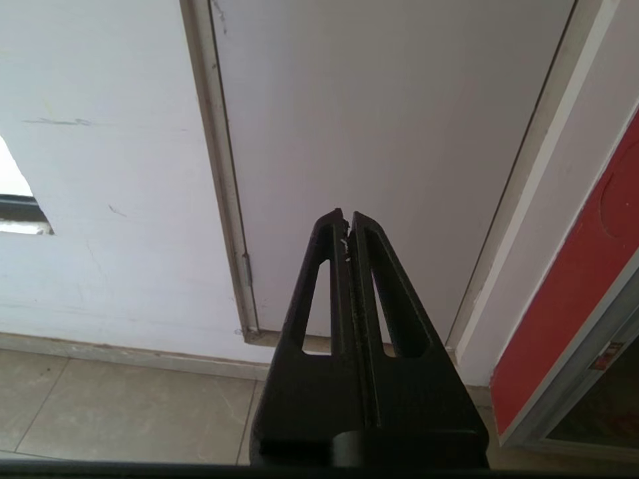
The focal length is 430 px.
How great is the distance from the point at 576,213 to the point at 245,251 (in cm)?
64.0

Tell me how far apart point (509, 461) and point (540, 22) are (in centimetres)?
101.3

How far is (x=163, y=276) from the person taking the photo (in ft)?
3.278

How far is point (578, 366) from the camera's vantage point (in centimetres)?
74.9

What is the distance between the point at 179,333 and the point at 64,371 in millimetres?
416

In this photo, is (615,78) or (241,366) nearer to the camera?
(615,78)

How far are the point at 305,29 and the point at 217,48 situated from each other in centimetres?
14.0

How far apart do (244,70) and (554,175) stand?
0.521 meters

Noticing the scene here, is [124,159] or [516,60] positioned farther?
[124,159]

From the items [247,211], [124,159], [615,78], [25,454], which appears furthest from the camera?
[25,454]

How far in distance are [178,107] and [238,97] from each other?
98mm

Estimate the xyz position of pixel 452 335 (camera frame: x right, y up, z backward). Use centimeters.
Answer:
(32.4, -23.6, -107.2)

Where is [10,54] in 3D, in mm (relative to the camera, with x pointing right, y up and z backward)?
(-484, 289, -664)

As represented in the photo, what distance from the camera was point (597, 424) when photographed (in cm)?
89.1

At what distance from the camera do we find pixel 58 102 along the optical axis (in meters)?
0.713

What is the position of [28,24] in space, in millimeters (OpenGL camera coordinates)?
(-432, 318, -631)

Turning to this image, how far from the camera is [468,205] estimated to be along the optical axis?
80.9cm

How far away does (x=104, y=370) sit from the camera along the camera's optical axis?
1261mm

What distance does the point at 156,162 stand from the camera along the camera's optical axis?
0.779 meters

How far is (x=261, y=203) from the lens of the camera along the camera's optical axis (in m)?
0.855

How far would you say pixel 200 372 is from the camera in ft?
4.121

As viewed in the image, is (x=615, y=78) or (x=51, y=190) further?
(x=51, y=190)

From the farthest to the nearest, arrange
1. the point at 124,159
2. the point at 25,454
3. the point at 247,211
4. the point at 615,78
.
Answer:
the point at 25,454, the point at 247,211, the point at 124,159, the point at 615,78
